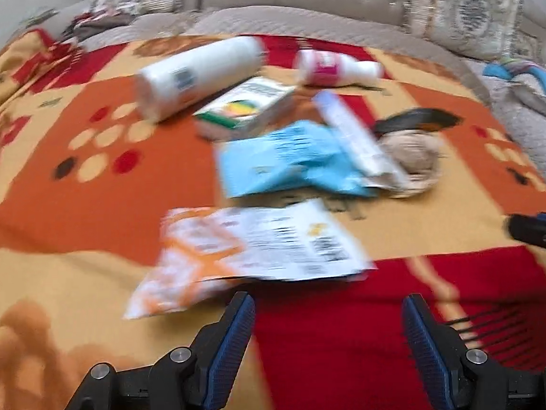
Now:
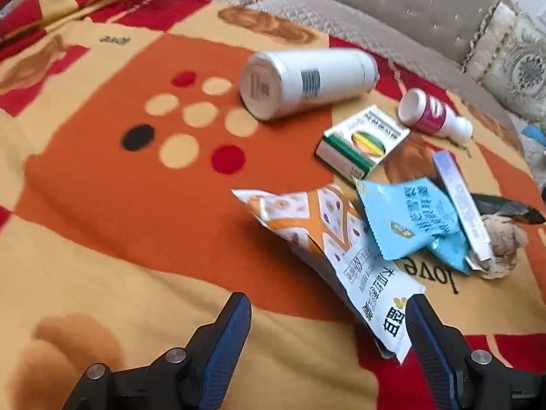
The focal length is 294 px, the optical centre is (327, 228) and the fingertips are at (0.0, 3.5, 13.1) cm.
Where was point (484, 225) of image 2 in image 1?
[381, 143]
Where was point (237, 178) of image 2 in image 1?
[133, 172]
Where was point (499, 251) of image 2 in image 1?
[409, 166]
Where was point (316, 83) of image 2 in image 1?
[190, 77]
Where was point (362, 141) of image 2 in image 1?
[232, 107]
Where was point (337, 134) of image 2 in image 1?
[210, 111]
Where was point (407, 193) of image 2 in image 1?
[278, 137]
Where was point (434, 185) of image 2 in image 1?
[316, 124]
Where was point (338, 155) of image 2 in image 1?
[212, 127]
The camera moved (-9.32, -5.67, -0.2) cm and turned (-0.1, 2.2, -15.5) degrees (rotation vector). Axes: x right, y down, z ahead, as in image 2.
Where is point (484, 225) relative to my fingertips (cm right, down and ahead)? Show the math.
In image 1: (381, 143)
Lens distortion: too large to triangulate
Estimated depth ≈ 25.6 cm
Right of the camera ≈ 15.3 cm
Down from the camera ≈ -0.3 cm
Offset = (right, down, depth) - fingertips = (15.3, -0.3, 25.6) - (0.0, 3.5, 13.1) = (15.3, -3.8, 12.5) cm
Would the fingertips close on that exact spot? no
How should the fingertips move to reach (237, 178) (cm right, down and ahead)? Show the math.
In image 1: (133, 172)
Lens distortion: too large to triangulate
Estimated depth ≈ 20.9 cm
Right of the camera ≈ -6.7 cm
Down from the camera ≈ -3.8 cm
Offset = (right, down, depth) - fingertips = (-6.7, -3.8, 20.9) - (0.0, 3.5, 13.1) = (-6.7, -7.3, 7.8) cm
Would the fingertips close on that exact spot? no
